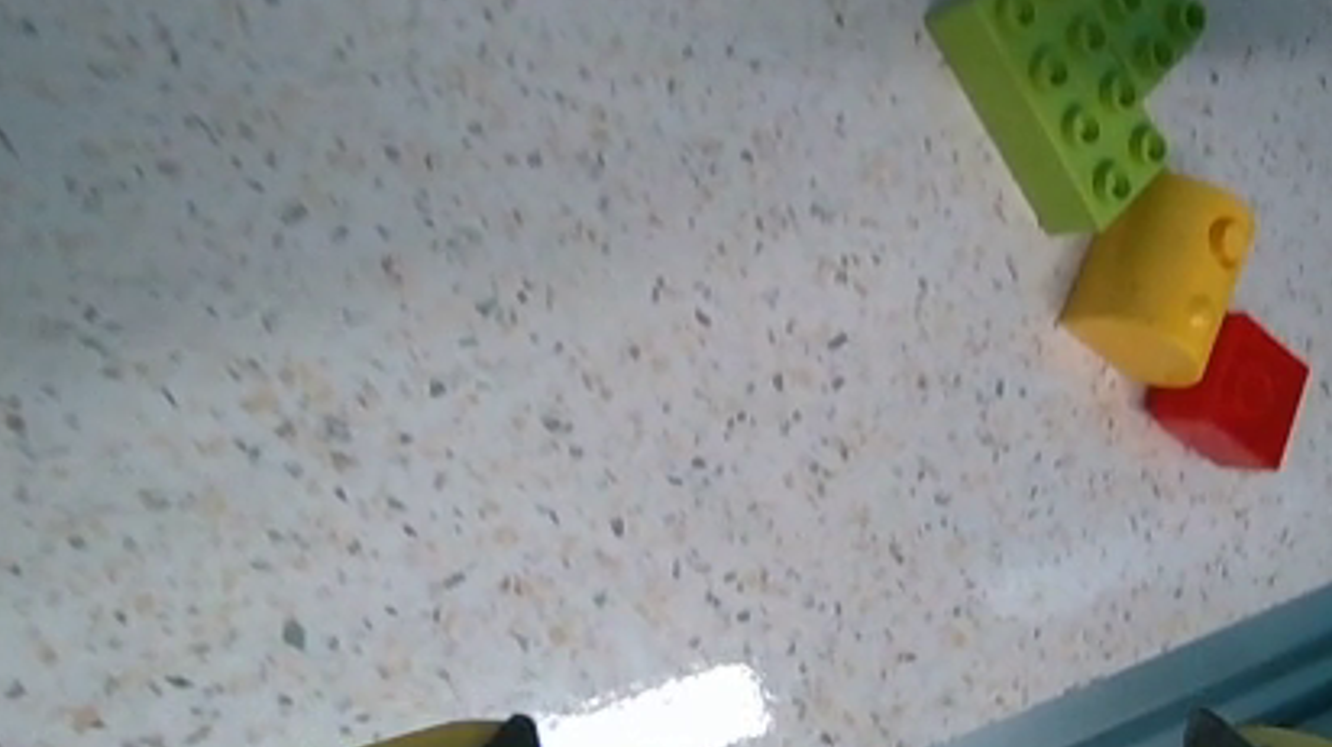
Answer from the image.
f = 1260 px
Operator: Which border of the image, right or left, is farther from the red lego @ x=1239, y=412?
A) left
B) right
Robot: A)
Operator: Sweeping upward from the bottom border of the picture, would the yellow-orange lego @ x=1159, y=273 be reached after the red lego @ x=1239, y=412?
A) no
B) yes
Robot: B)
